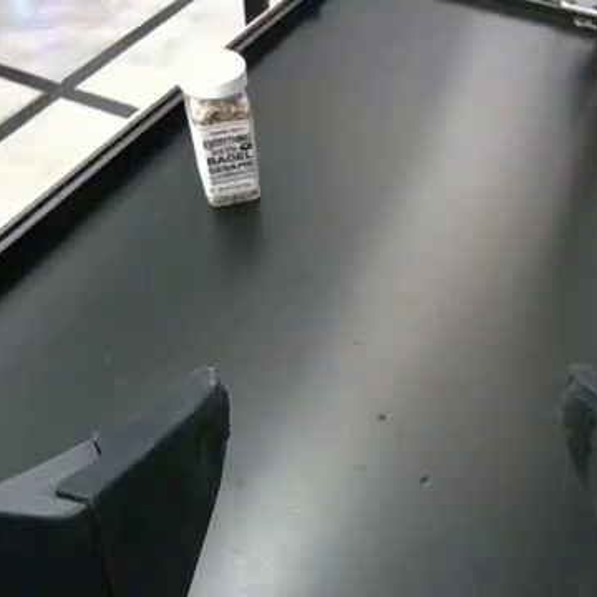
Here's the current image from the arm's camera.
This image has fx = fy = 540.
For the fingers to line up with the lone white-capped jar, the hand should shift 99 mm left.
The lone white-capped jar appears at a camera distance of 379 mm.
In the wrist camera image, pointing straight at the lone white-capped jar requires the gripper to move up.
